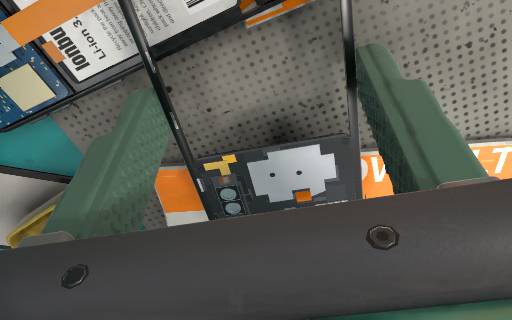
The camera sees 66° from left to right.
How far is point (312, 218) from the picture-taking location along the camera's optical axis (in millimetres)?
65

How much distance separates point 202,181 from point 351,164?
65 mm

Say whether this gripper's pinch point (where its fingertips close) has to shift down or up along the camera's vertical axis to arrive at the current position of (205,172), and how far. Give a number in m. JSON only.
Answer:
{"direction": "down", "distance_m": 0.032}

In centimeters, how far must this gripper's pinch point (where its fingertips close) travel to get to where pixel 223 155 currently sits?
3.2

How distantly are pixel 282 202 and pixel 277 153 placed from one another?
0.096ft

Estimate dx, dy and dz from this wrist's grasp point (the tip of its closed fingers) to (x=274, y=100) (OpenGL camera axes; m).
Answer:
(0.008, -0.001, -0.022)

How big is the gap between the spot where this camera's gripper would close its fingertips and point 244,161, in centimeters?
3.3

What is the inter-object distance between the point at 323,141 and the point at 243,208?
0.169ft

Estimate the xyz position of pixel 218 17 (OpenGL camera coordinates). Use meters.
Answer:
(-0.014, 0.053, -0.146)

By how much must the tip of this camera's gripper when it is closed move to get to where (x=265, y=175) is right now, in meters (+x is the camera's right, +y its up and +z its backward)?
(0.004, -0.033, -0.023)

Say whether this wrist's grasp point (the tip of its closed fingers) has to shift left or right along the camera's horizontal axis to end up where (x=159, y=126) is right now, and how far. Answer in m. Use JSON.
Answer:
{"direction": "left", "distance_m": 0.036}

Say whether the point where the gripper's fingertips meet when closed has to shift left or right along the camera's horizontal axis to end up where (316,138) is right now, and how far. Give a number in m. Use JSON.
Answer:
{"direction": "right", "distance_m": 0.024}

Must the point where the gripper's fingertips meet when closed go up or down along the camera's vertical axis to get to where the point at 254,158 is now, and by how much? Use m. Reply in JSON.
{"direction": "down", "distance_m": 0.026}

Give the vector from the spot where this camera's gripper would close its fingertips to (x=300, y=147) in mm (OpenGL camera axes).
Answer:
(18, -21, -13)

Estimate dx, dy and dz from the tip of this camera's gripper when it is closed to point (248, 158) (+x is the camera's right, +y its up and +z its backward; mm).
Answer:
(-3, -26, -17)

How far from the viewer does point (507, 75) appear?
0.542 feet

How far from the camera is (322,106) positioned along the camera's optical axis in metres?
0.174

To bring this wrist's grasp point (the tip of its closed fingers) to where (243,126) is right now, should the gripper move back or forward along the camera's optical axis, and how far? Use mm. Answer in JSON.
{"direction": "forward", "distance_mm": 30}

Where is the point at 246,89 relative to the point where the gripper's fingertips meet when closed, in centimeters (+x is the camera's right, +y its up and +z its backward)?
(-0.4, 0.4, -1.9)

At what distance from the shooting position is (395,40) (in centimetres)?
15.6
